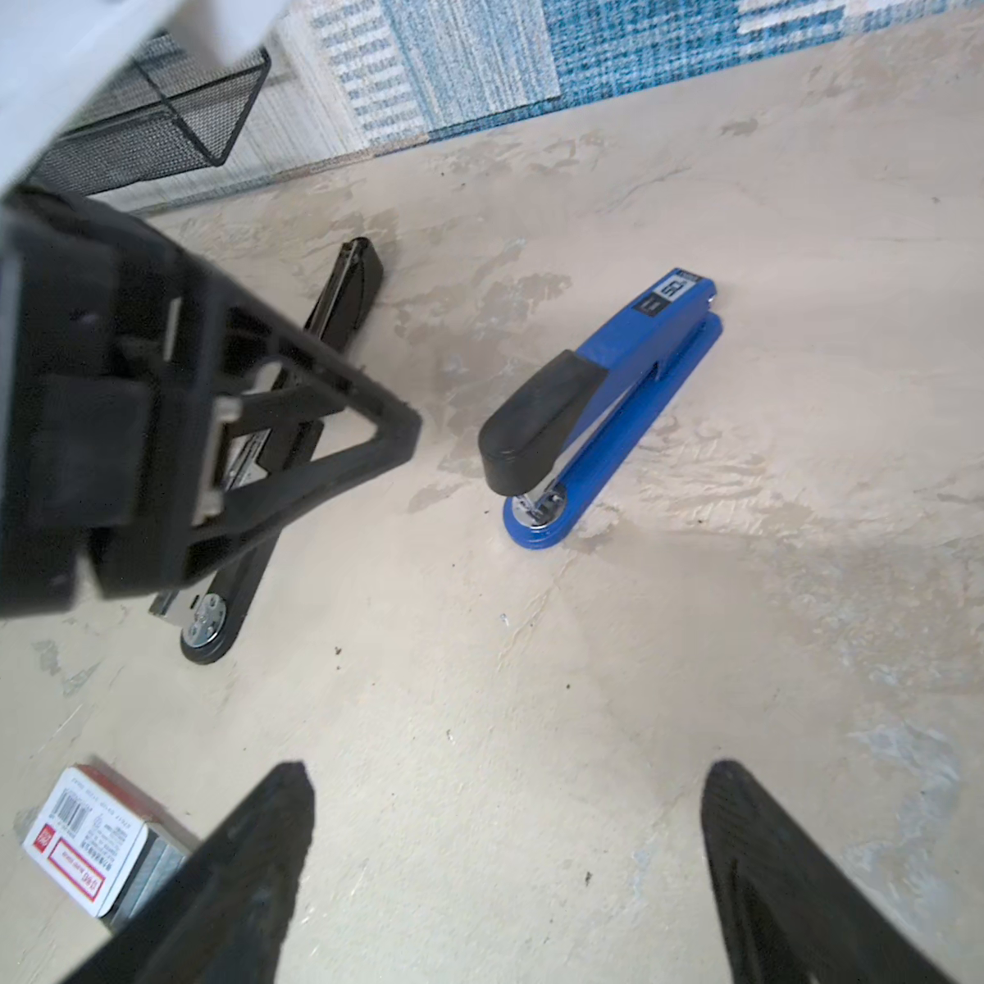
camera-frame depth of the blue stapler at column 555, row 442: 9.1 inches.
